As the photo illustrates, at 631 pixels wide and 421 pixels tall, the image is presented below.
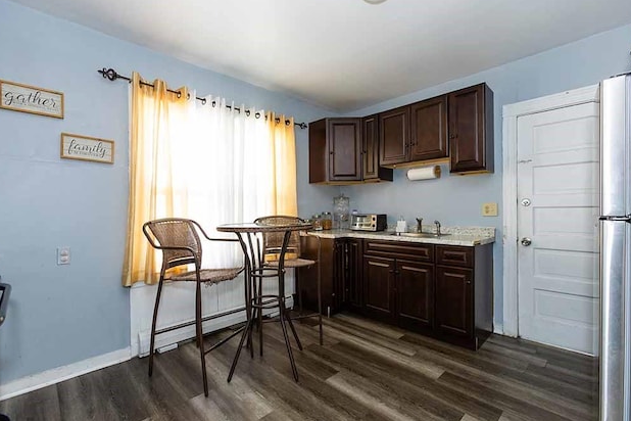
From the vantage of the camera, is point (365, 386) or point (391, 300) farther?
point (391, 300)

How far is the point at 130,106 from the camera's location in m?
2.38

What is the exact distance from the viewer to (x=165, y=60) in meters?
2.63

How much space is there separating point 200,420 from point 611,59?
375 centimetres

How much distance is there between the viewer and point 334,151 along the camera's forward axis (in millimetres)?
3658

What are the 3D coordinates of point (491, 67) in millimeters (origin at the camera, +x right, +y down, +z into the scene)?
(1685, -1364, 2892)

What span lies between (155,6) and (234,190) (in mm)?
1543

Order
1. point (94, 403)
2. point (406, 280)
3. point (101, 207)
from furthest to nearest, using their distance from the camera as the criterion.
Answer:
1. point (406, 280)
2. point (101, 207)
3. point (94, 403)

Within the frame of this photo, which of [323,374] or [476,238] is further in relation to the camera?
[476,238]

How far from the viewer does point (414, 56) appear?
2667 millimetres

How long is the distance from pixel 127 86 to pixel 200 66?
27.9 inches

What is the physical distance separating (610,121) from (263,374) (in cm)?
230

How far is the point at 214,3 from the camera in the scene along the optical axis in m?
1.97

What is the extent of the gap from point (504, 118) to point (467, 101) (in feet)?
1.34

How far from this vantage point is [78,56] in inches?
86.0

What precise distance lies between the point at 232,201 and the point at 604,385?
2737 millimetres

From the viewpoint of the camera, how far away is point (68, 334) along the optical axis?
2.12 metres

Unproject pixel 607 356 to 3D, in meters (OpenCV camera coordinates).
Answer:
(1.07, 0.54, 1.12)

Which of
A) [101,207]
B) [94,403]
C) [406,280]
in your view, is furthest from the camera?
[406,280]

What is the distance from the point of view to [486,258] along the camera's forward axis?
2.75 meters

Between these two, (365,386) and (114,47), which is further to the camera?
(114,47)

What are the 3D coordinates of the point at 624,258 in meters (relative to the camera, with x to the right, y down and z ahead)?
(1.11, 0.17, 1.09)

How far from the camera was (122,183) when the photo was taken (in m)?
2.36
